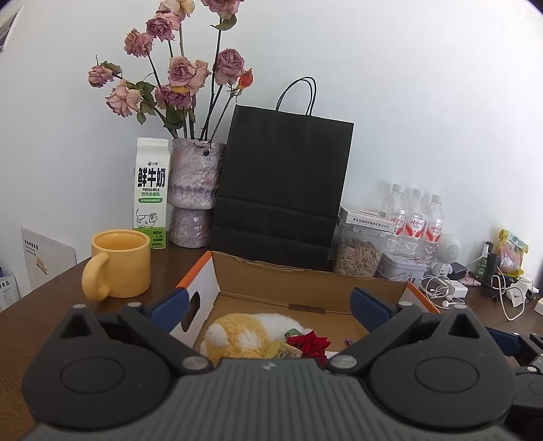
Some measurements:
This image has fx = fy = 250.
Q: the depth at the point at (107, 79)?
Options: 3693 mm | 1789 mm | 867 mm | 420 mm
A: 420 mm
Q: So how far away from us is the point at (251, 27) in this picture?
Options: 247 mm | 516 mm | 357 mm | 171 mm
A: 516 mm
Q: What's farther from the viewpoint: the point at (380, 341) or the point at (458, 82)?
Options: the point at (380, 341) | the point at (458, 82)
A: the point at (458, 82)
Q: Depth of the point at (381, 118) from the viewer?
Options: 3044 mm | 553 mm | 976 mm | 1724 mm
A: 553 mm
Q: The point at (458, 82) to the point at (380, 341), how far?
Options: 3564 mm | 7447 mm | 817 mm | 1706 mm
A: 817 mm
